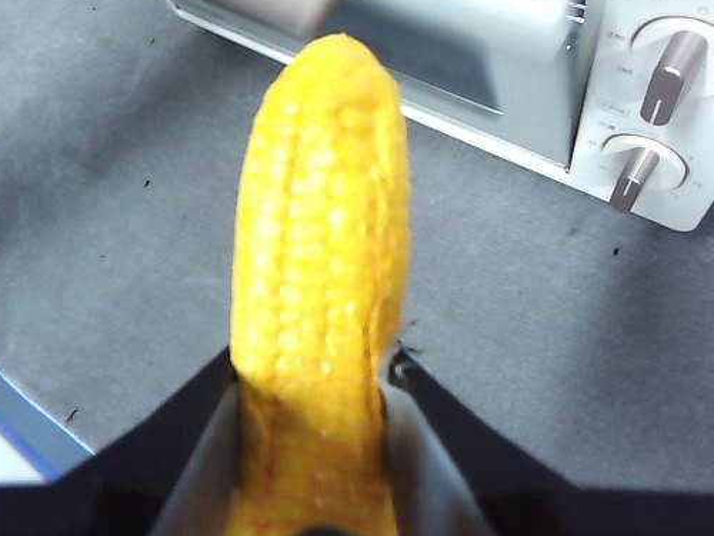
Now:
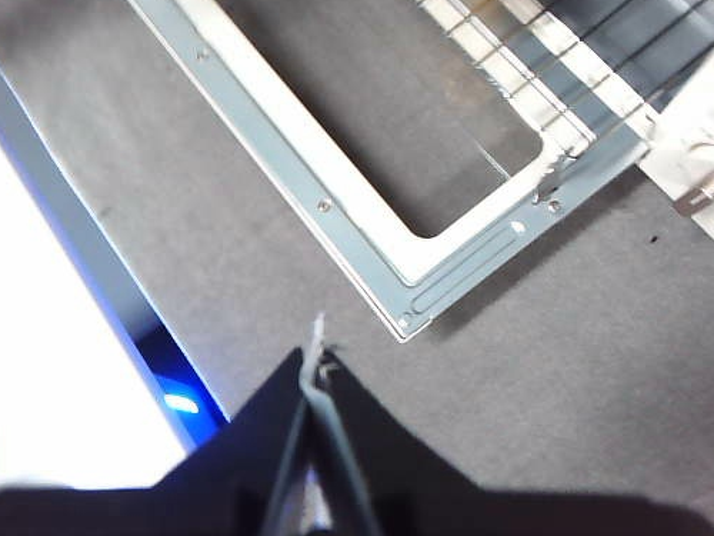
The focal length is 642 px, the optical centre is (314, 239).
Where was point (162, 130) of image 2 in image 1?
[111, 315]
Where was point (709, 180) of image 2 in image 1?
[630, 167]
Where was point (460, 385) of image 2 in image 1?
hidden
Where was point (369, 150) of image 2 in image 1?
hidden
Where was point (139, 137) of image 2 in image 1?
[90, 330]
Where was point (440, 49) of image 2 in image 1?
hidden
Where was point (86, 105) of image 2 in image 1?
[32, 317]
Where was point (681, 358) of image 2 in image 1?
[696, 356]
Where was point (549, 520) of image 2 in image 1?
on the gripper
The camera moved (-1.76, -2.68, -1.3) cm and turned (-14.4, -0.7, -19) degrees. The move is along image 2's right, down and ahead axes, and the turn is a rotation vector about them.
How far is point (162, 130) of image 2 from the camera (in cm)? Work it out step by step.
In image 1: (111, 315)
Lens distortion: small
Without the rotation = (111, 315) rotated by (14.4, 0.7, 19) degrees = (130, 86)
Disparity in y = 86 - 130 = -44 px
Pixels from centre = 86 - 239 = -153 px
Depth = (focal length · move down - pixels from centre · move ahead) / disparity = (642 · (-2.68) - (-153) · (-1.3)) / (-44) = (-1720.56 - 198.9) / (-44) = -1919.46 / (-44) = 43.6 cm
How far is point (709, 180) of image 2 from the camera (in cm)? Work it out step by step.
In image 1: (630, 167)
Lens distortion: small
Without the rotation = (630, 167) rotated by (14.4, 0.7, 19) degrees = (686, 114)
Disparity in y = 114 - 180 = -66 px
Pixels from centre = 114 - 239 = -125 px
Depth = (focal length · move down - pixels from centre · move ahead) / disparity = (642 · (-2.68) - (-125) · (-1.3)) / (-66) = (-1720.56 - 162.5) / (-66) = -1883.06 / (-66) = 28.5 cm
